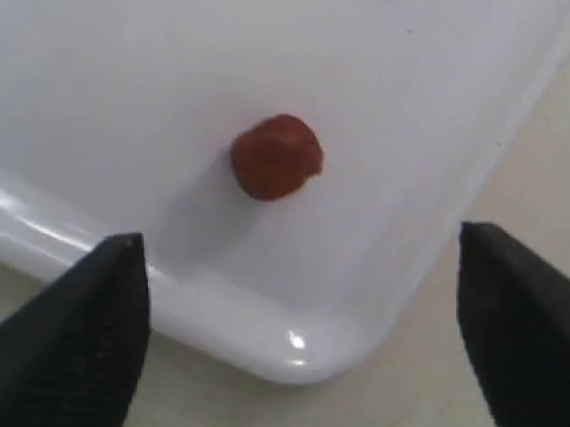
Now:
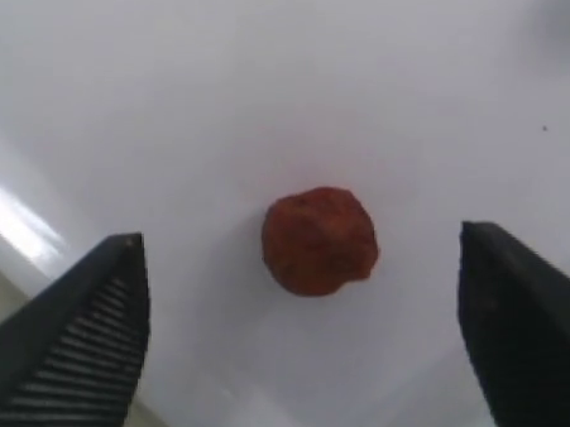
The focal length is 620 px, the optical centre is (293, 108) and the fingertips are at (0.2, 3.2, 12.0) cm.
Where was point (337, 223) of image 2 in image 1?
[291, 135]
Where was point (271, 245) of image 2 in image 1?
[241, 169]
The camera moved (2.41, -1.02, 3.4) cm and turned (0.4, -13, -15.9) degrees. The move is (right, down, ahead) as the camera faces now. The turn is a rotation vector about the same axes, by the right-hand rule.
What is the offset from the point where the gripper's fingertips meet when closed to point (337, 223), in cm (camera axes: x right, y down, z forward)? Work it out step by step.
In image 1: (291, 135)
Lens distortion: small
Without the rotation = (291, 135) rotated by (-0.4, 13, 15.9) degrees = (424, 158)
Shift in x = 424 − 337 = 87 px
Pixels from centre = 424 − 293 = 131 px
Depth = (focal length × move right − pixels from centre × move ahead) / shift = (620 × 2.41 − 131 × 3.4) / 87 = (1494.2 − 445.4) / 87 = 1048.8 / 87 = 12.1 cm
Right of the camera = (x − centre x) × depth / focal length = (337 − 293) × 12.1 / 620 = 0.9 cm
Down from the camera = (y − centre y) × depth / focal length = (223 − 108) × 12.1 / 620 = 2.2 cm
Offset = (right, down, depth) − fingertips = (0.9, 2.2, 12.1) − (0.2, 3.2, 12.0) = (0.7, -1.0, 0.1) cm
Would closing now pinch that exact spot? yes
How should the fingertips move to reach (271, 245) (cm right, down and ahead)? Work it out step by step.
In image 1: (241, 169)
Lens distortion: small
Without the rotation = (241, 169) rotated by (-0.4, 13, 15.9) degrees = (365, 176)
Shift in x = 365 − 271 = 94 px
Pixels from centre = 365 − 293 = 72 px
Depth = (focal length × move right − pixels from centre × move ahead) / shift = (620 × 2.41 − 72 × 3.4) / 94 = (1494.2 − 244.8) / 94 = 1249.4 / 94 = 13.3 cm
Right of the camera = (x − centre x) × depth / focal length = (271 − 293) × 13.3 / 620 = -0.5 cm
Down from the camera = (y − centre y) × depth / focal length = (245 − 108) × 13.3 / 620 = 2.9 cm
Offset = (right, down, depth) − fingertips = (-0.5, 2.9, 13.3) − (0.2, 3.2, 12.0) = (-0.7, -0.3, 1.3) cm
Would closing now pinch that exact spot? maybe
